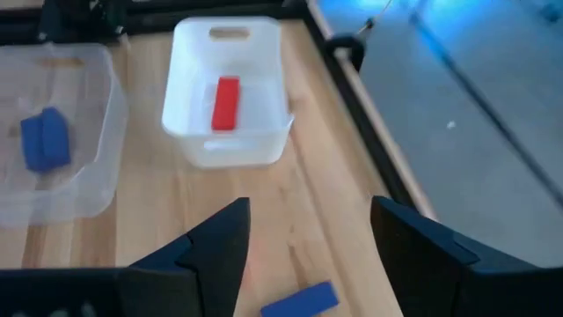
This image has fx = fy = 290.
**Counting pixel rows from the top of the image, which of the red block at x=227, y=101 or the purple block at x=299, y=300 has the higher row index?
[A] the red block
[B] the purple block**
[B]

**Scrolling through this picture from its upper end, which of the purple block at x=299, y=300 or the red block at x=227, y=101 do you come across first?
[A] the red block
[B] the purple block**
[A]

